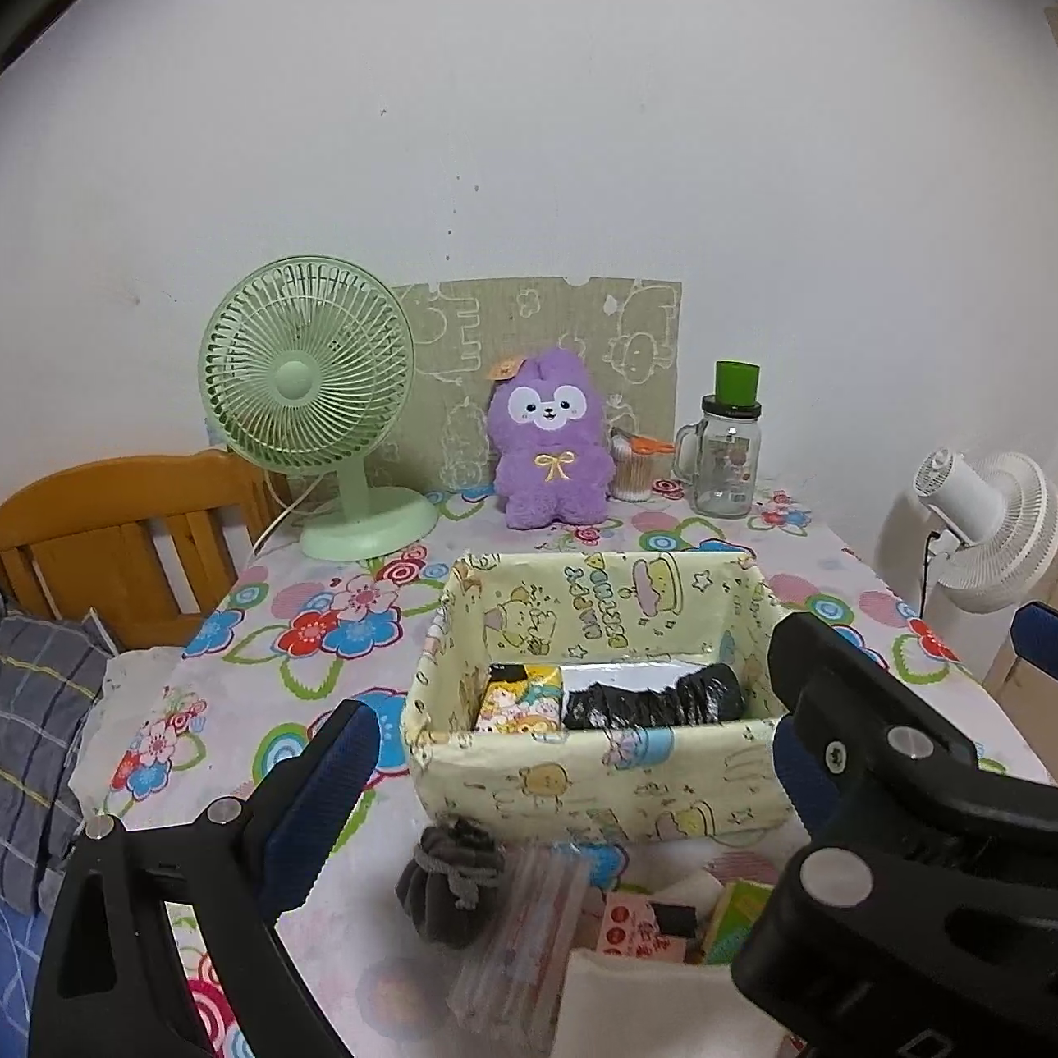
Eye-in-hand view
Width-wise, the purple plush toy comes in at 125 millimetres.
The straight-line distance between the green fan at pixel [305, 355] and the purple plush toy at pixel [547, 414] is 277 millimetres.
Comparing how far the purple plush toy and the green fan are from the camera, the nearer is the green fan.
